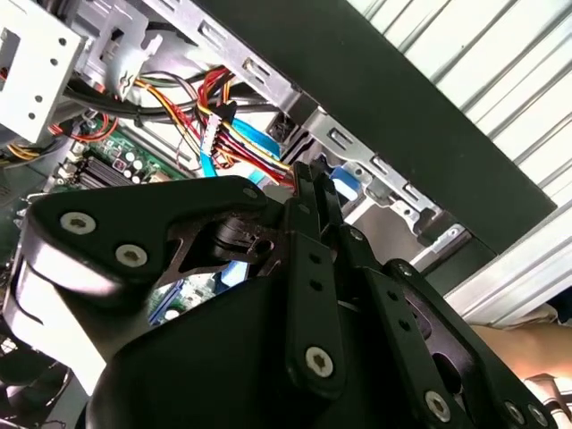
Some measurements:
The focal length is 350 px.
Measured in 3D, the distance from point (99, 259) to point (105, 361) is 1.9cm.
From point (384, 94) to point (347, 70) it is 1.9cm.
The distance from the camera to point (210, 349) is 6.5cm.
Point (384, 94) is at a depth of 14.6cm.
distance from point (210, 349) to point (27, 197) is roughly 34.9cm
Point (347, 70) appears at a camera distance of 14.2cm.
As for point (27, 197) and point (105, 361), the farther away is point (27, 197).
